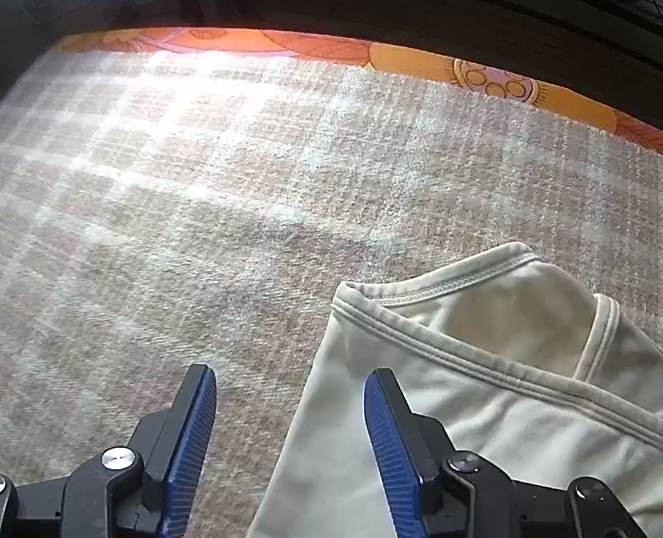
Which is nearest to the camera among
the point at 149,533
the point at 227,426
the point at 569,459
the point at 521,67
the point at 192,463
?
the point at 149,533

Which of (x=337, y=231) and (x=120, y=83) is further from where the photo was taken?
(x=120, y=83)

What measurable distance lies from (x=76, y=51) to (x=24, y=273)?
8.23 inches

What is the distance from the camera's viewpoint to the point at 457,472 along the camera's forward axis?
0.077 meters

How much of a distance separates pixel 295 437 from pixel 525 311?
0.326 feet

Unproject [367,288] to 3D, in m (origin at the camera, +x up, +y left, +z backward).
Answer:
(-0.008, -0.015, -0.181)

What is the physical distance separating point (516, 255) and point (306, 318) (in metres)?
0.089

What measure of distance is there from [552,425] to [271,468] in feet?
0.355

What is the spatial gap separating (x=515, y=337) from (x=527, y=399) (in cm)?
2.5

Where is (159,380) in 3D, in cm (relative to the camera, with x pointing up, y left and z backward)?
(-4.8, 7.3, -17.5)

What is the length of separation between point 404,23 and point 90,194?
25.09 inches

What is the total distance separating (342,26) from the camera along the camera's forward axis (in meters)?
0.665

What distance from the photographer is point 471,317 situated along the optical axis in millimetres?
164

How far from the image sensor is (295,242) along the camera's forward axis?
0.198 meters

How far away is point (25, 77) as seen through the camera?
293 mm

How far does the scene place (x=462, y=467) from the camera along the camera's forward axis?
7.8cm

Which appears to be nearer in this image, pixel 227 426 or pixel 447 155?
pixel 227 426

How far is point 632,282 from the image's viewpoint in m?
0.177

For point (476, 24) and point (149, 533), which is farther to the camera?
point (476, 24)

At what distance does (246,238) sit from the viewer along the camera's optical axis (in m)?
0.201

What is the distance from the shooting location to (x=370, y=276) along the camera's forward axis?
18.8 cm

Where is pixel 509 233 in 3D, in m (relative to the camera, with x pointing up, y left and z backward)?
(0.016, -0.082, -0.192)

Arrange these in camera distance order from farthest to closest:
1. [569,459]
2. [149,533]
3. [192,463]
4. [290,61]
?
[290,61] → [569,459] → [192,463] → [149,533]
